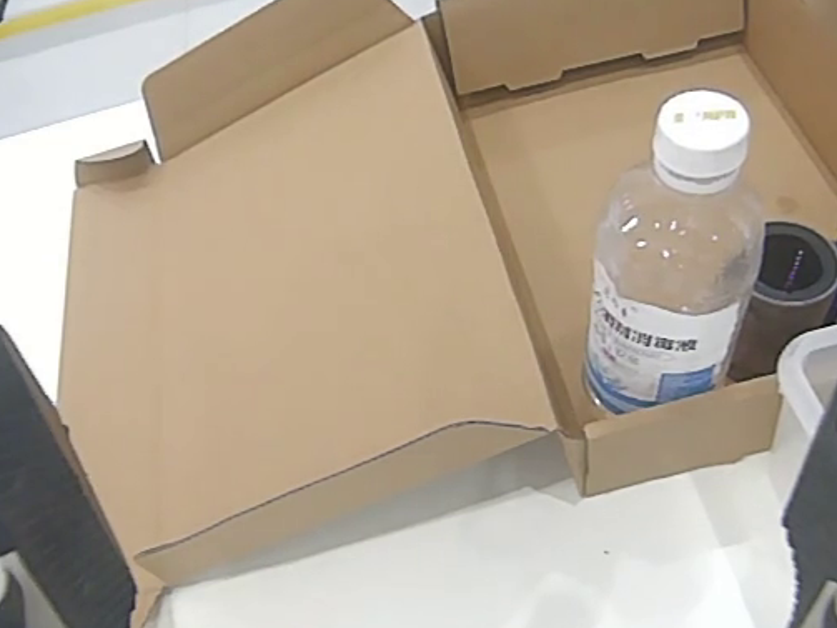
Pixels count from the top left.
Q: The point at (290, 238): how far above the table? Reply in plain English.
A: It's 1.4 in up.
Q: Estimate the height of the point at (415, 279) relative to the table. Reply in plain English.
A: It's 2.2 in up.
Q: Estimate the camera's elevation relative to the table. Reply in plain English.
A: It's 14.6 in up.
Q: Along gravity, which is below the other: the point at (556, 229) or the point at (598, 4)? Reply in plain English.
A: It's the point at (556, 229).
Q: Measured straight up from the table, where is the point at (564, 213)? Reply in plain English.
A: It's 0.0 in up.
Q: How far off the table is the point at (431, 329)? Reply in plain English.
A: Its height is 2.3 in.
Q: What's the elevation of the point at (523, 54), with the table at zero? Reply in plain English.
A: It's 1.1 in up.
